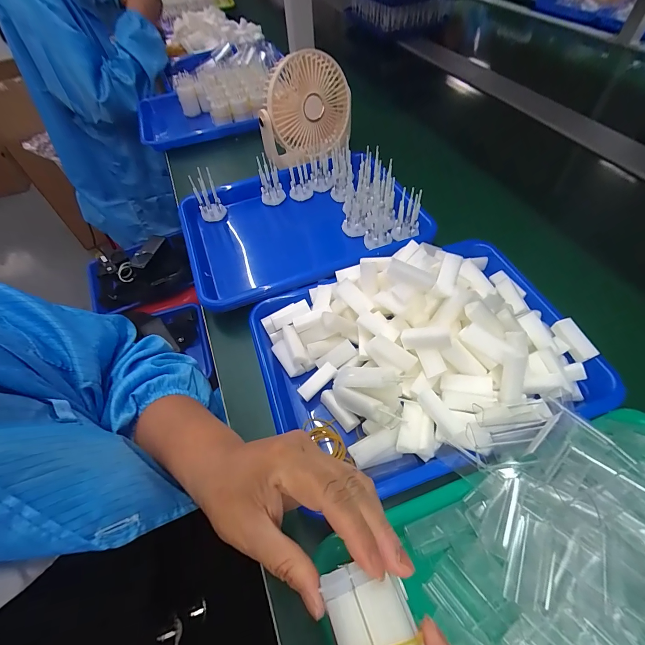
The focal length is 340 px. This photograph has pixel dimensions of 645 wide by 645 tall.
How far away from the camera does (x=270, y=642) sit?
25.0 cm

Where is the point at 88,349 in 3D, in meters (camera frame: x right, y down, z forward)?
(-0.189, 0.021, 0.273)

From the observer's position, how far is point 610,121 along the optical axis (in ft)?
3.359

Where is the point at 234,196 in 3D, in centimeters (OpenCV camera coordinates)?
(-14.5, -20.8, 55.5)

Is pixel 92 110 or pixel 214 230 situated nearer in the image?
pixel 214 230

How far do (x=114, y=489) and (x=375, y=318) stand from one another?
10.46 inches

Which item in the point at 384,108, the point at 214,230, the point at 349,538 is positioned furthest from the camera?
the point at 384,108

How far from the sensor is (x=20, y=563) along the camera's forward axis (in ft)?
0.514

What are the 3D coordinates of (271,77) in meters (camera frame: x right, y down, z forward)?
(-0.077, -0.373, 0.514)

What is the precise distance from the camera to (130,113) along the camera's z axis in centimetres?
79.3

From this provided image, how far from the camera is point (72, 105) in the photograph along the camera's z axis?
779 mm

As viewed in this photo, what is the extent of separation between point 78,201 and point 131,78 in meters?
0.444

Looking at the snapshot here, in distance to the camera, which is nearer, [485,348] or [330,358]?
[485,348]

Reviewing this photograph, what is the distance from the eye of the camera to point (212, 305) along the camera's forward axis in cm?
40.9

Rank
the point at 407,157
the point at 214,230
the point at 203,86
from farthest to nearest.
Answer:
the point at 407,157
the point at 203,86
the point at 214,230

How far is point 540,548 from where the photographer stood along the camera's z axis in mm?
241

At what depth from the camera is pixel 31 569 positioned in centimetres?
15.9

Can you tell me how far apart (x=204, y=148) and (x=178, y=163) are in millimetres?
62

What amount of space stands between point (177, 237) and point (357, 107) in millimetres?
622

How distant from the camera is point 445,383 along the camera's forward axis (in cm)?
32.7

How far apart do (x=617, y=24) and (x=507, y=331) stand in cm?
123.9

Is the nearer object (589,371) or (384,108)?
(589,371)

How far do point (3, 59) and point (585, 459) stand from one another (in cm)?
179.5
